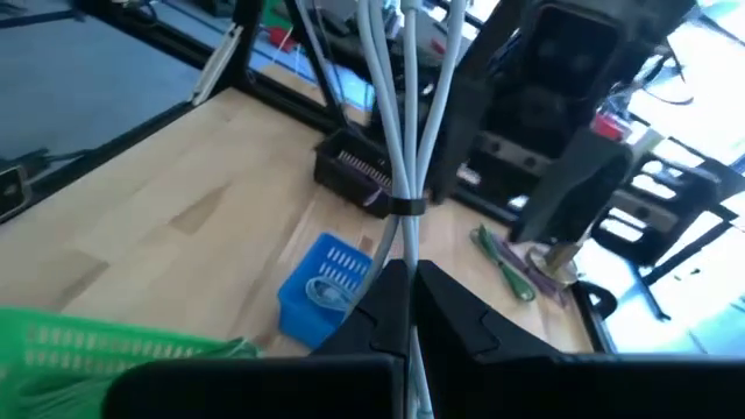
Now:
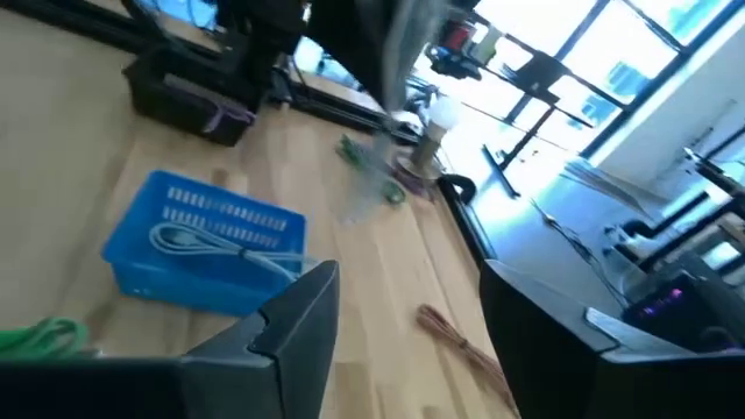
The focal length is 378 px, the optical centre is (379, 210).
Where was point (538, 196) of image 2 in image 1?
[699, 328]
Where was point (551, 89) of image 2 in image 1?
[726, 203]
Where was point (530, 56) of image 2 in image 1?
[699, 160]
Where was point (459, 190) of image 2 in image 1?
[595, 300]
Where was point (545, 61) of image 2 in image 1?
[718, 169]
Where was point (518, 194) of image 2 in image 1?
[668, 317]
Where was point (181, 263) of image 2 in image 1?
[325, 314]
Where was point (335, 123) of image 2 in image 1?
[474, 211]
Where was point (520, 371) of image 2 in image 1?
on the gripper
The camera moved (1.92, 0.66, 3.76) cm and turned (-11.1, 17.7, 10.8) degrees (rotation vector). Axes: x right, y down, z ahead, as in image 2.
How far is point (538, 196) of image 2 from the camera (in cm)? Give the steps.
Same point in image 1: (699, 328)
Lens distortion: small
Corrected for the turn = (699, 328) rotated by (11.1, -17.7, -10.8) degrees = (538, 198)
Shift in y = 198 - 196 = 2 px, too small to triangulate
Depth by eye: about 355.0 cm
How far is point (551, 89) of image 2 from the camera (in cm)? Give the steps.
Same point in image 1: (726, 203)
Lens distortion: small
Corrected for the turn = (726, 203) rotated by (11.1, -17.7, -10.8) degrees = (550, 92)
Shift in y = 92 - 89 = 3 px, too small to triangulate
Depth by eye: about 281.7 cm
